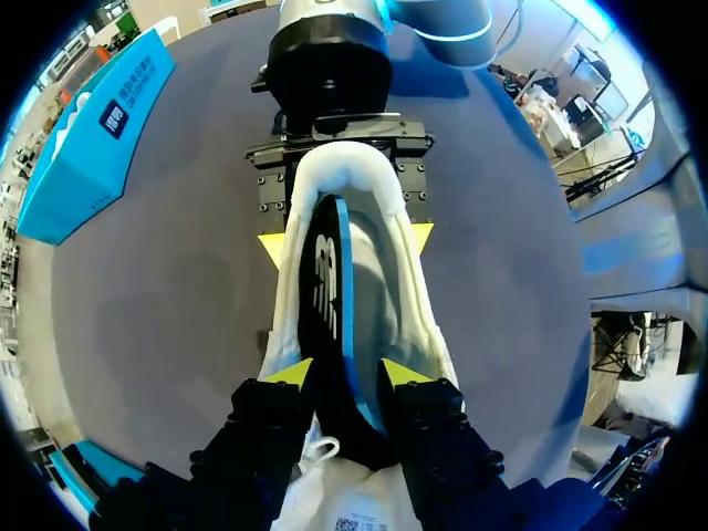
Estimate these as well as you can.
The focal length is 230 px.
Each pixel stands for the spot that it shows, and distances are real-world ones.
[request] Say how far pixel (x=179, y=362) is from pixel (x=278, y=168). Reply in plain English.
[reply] Taking depth into account, pixel (x=179, y=362) and pixel (x=278, y=168) are 8 inches apart.
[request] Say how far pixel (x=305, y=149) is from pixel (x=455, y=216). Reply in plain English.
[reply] Taking depth into account, pixel (x=305, y=149) and pixel (x=455, y=216) are 6 inches apart.
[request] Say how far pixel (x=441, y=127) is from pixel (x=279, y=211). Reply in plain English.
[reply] Taking depth into account, pixel (x=441, y=127) and pixel (x=279, y=211) are 9 inches apart.
